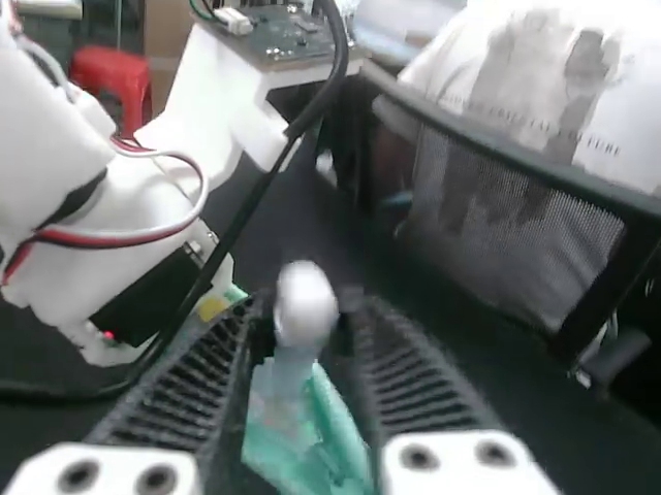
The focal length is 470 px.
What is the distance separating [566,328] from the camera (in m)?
0.59

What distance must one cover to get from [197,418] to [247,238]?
1.451 feet

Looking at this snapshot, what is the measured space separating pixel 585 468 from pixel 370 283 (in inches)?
9.61

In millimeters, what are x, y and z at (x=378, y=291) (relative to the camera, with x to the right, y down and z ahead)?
(57, 54, 492)

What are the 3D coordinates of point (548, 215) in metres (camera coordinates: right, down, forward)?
(0.265, -0.030, 0.555)

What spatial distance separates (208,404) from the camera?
0.09 metres

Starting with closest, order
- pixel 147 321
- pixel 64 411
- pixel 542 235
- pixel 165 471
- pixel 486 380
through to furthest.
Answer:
pixel 165 471
pixel 147 321
pixel 64 411
pixel 486 380
pixel 542 235

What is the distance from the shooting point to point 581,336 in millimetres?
575

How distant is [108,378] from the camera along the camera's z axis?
0.34 meters

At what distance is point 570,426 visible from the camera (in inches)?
15.56

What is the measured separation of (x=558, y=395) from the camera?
16.60 inches

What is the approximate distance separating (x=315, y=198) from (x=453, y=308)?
241mm

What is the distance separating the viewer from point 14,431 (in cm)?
29.8

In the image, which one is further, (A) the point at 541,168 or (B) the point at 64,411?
(A) the point at 541,168

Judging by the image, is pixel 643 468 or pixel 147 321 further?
pixel 643 468

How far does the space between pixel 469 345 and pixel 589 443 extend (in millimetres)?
121

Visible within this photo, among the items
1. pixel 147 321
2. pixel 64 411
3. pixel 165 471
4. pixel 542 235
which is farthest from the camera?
pixel 542 235

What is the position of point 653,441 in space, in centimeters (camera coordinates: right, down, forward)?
(28.3, 17.4, 40.0)

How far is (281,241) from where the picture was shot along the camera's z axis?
531mm

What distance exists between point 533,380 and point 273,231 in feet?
1.01

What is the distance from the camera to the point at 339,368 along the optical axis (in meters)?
0.40

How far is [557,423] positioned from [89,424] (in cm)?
36.1

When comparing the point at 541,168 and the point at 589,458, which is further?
the point at 541,168
